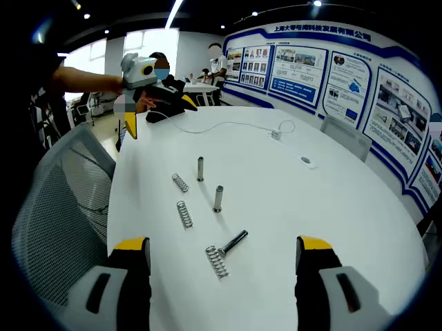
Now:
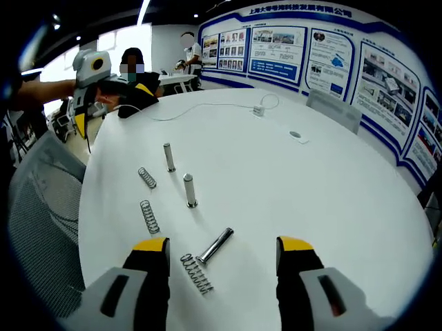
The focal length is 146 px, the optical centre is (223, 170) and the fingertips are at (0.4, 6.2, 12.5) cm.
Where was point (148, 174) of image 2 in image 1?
[182, 179]
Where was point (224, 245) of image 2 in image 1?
[240, 242]
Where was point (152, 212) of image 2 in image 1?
[187, 211]
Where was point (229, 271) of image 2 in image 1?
[242, 262]
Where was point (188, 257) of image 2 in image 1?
[212, 248]
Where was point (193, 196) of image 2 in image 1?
[219, 203]
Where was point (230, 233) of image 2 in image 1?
[245, 234]
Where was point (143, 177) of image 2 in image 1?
[176, 182]
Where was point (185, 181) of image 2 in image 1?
[217, 191]
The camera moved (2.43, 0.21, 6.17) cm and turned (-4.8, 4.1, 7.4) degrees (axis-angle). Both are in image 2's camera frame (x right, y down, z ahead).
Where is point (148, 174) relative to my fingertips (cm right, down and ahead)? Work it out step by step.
Match in image 1: (182, 179)
Lens distortion: too large to triangulate
Depth by eye ≈ 24.0 cm
Right of the camera ≈ -13.6 cm
Down from the camera ≈ 0.6 cm
From the fingertips = (right, down, depth) − fingertips = (-13.6, 0.6, 24.0) − (0.4, 6.2, 12.5) = (-14.0, -5.6, 11.5) cm
Between the fingers? no
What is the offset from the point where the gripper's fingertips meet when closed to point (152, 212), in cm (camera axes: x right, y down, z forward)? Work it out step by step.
Match in image 1: (187, 211)
Lens distortion: too large to triangulate
Depth by eye ≈ 18.7 cm
Right of the camera ≈ -10.3 cm
Down from the camera ≈ 6.1 cm
From the fingertips = (right, down, depth) − fingertips = (-10.3, 6.1, 18.7) − (0.4, 6.2, 12.5) = (-10.7, -0.1, 6.2) cm
Between the fingers? no
